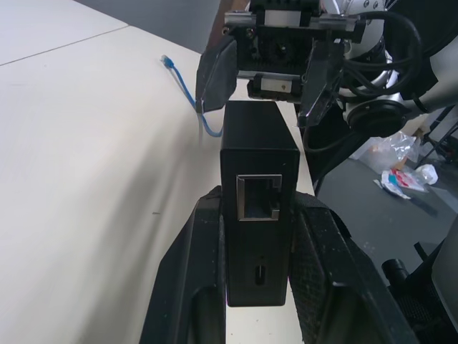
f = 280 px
Tip to tip, the small black box located at (257,207) measures about 0.08 metres.
The width across the small black box located at (257,207) works out to 0.02 metres.
